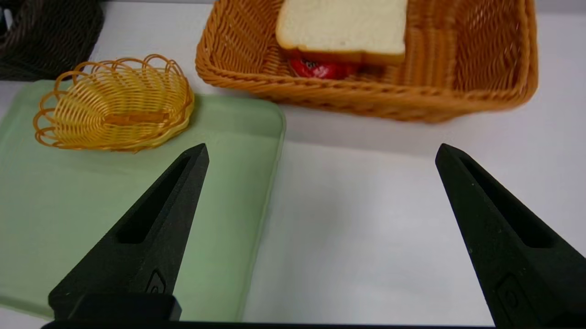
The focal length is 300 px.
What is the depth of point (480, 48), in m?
0.29
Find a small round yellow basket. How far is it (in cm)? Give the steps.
Position in the image: (122, 110)
Edge pixels: (35, 115), (194, 97)
Span in the image = sqrt((194 - 35)^2 + (115 - 97)^2) = 160 px
Actual span: about 18.0 cm
Distance = focal length * actual span / span in the image = 300 * 18.0 / 160 = 33.8 cm
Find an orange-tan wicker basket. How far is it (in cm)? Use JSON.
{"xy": [467, 73], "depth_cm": 30.5}
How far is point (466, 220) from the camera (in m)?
0.10
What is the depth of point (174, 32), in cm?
42.2
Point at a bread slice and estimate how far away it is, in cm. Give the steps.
Position in the image: (346, 31)
Edge pixels: (276, 32), (404, 32)
Span in the image = 404 - 276 = 128 px
Actual span: about 13.1 cm
Distance = focal length * actual span / span in the image = 300 * 13.1 / 128 = 30.7 cm
